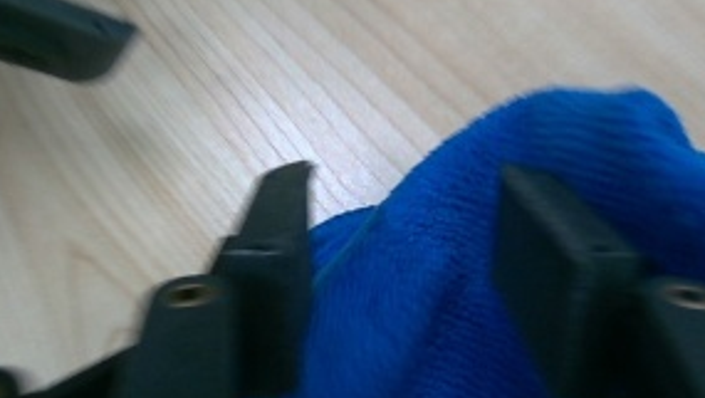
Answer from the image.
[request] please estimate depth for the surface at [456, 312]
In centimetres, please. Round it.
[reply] About 11 cm from the camera.
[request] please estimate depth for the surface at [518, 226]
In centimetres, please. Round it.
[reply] About 9 cm from the camera.
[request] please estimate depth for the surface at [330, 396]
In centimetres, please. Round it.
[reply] About 10 cm from the camera.
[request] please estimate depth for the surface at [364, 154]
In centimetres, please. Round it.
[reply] About 17 cm from the camera.
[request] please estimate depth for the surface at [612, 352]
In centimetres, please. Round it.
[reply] About 7 cm from the camera.
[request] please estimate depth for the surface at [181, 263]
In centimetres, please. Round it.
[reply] About 16 cm from the camera.
